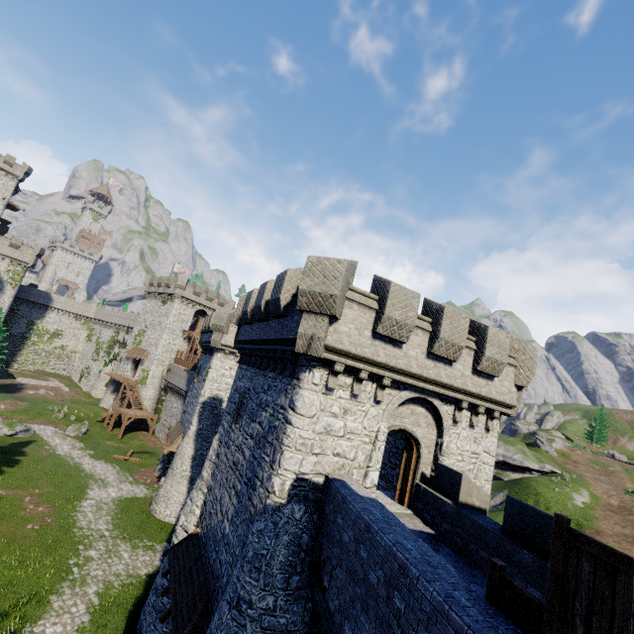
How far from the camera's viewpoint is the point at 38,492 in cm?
2402

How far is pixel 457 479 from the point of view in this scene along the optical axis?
10570 mm

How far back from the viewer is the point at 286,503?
952 centimetres

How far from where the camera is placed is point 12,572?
16.3 m

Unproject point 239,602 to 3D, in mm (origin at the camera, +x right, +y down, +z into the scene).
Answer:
(-2143, 7875, 8734)

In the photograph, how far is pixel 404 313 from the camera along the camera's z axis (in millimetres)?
10789

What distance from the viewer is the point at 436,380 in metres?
11.9

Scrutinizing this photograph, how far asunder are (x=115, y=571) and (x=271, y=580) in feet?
52.2

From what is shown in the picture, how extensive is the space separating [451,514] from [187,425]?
24518mm

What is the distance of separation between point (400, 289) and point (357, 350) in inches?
101

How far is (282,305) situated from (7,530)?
913 inches

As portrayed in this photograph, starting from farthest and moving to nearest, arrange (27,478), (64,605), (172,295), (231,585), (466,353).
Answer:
(172,295) > (27,478) > (64,605) > (466,353) > (231,585)

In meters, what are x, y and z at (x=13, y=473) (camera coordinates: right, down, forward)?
(-24.80, 12.74, 25.89)

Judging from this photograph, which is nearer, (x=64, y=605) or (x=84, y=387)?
(x=64, y=605)

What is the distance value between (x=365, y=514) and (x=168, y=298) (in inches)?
1984

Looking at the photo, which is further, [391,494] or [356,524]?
[391,494]

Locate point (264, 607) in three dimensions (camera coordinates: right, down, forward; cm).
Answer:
(-143, 784, 855)

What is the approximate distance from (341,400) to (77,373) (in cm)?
7644

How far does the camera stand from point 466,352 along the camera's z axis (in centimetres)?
1270

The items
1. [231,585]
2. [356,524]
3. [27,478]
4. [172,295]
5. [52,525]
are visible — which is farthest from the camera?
[172,295]

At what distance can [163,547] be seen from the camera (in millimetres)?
21516

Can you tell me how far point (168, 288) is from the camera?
50.9 m

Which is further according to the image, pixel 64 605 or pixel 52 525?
pixel 52 525
